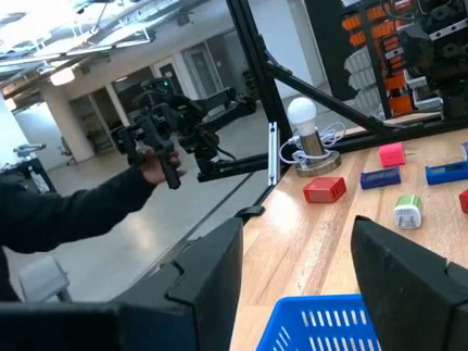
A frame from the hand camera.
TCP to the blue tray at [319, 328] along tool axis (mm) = 129
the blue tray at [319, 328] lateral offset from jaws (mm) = right: 36
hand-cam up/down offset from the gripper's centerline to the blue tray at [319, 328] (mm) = down: 165
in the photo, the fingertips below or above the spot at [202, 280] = above
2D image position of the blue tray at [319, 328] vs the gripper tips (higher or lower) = lower
